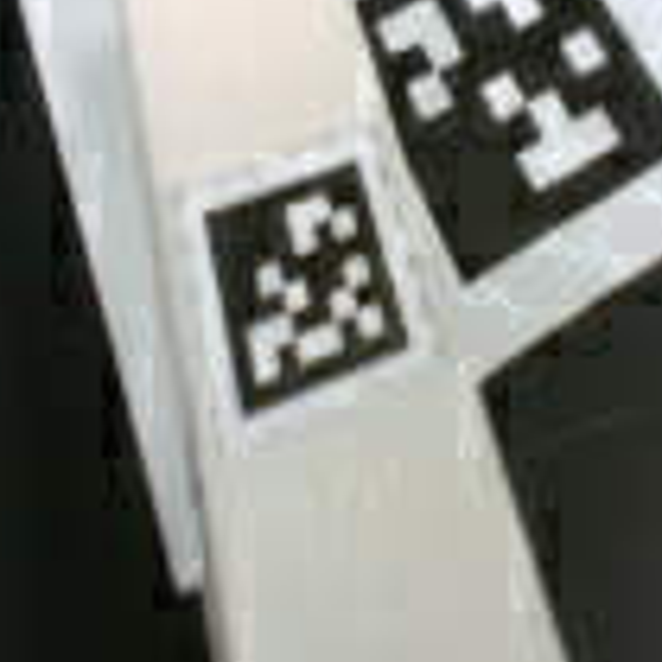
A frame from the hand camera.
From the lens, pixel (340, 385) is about 11cm away.
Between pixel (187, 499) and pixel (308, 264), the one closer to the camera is pixel (308, 264).
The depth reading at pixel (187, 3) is 14cm.
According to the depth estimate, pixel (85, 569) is 14cm from the camera.
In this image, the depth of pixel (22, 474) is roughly 15cm.
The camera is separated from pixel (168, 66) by 14cm.
